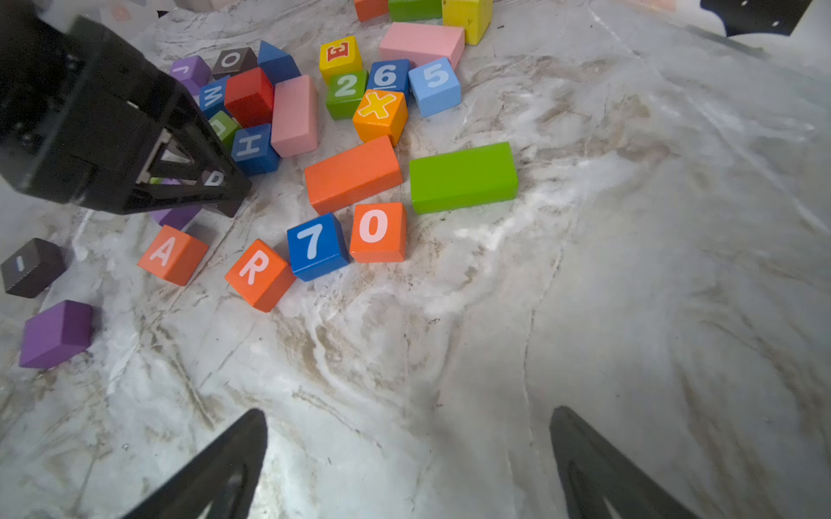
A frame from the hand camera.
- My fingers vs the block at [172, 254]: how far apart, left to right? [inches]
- left by 6.0 inches
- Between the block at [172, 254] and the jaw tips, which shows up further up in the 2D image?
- the block at [172, 254]
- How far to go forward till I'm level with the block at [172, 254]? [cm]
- 10.3 centimeters
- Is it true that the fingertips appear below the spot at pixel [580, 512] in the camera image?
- no
